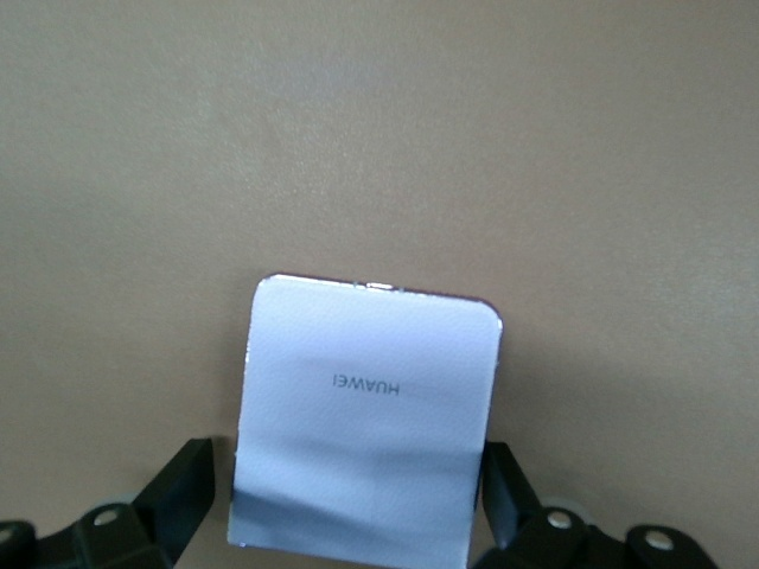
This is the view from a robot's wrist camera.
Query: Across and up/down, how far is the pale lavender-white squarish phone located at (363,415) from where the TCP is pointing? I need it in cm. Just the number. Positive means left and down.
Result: (-0.5, -2.5)
